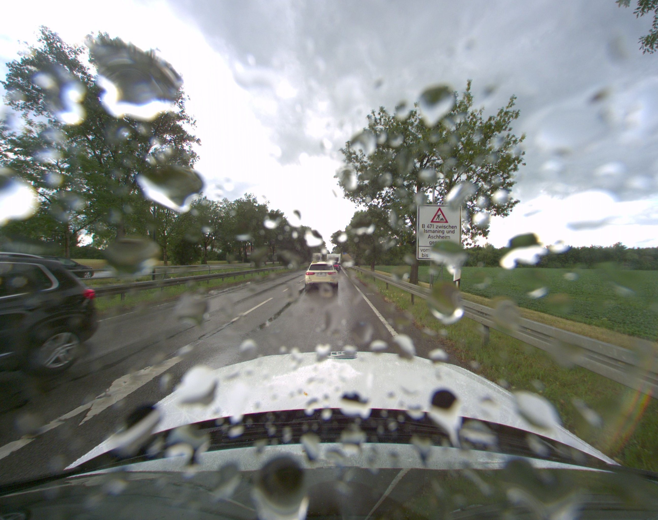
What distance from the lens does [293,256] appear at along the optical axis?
66.0m

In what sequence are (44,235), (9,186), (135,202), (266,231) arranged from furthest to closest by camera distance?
(266,231) → (135,202) → (44,235) → (9,186)

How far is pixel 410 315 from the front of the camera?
6345mm

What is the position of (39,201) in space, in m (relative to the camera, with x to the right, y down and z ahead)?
(-24.87, -4.72, 20.83)

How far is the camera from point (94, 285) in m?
3.97

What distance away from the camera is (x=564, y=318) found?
1157 centimetres

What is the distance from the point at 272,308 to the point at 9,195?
80.9 feet

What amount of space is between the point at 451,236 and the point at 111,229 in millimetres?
34467

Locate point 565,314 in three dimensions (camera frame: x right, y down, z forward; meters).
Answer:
(11.64, 2.78, 12.37)

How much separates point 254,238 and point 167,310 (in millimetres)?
39207

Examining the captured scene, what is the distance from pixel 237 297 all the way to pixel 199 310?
8.93 ft

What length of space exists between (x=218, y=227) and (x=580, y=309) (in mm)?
50763

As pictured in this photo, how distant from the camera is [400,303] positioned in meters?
7.47

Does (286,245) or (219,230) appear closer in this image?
(219,230)

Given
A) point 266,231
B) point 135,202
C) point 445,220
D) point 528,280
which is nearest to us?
point 445,220

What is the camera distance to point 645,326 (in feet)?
32.9

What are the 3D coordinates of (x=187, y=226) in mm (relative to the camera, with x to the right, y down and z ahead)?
(-21841, -4652, 36720)

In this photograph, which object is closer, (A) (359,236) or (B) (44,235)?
(B) (44,235)

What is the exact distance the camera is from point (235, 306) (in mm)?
8257

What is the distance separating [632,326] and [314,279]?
13342 mm

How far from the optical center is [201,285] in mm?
14564

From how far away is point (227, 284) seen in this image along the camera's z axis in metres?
15.7

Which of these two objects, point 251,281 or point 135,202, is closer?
point 251,281
